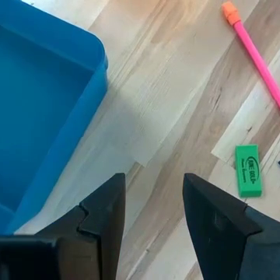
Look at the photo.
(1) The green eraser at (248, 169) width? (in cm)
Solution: 2.1 centimeters.
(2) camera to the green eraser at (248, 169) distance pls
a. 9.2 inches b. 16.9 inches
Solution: a.
